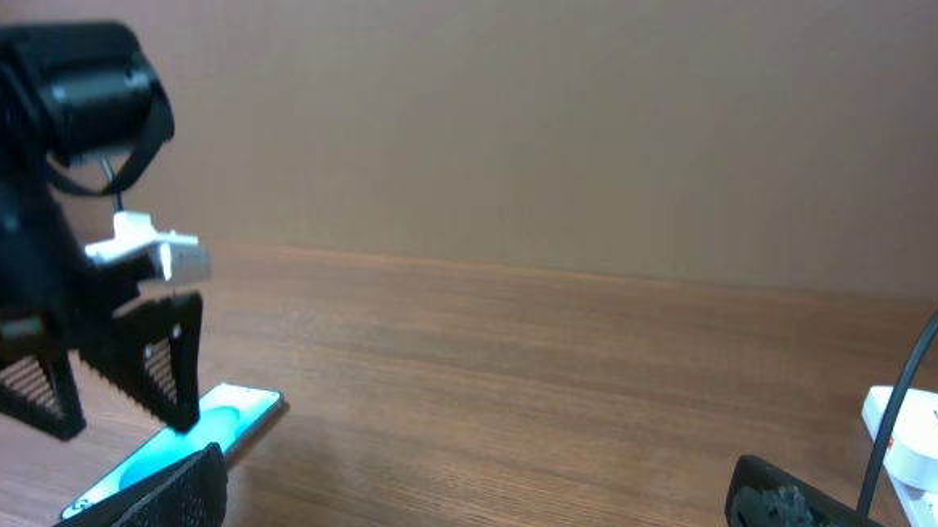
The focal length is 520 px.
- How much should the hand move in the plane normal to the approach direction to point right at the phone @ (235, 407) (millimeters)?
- The alignment correction needed for the phone @ (235, 407) in the end effector's frame is 192 millimeters to the left and 183 millimeters down.
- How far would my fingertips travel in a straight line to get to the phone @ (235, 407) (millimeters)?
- The distance from the fingertips to the phone @ (235, 407) is 370 millimeters.
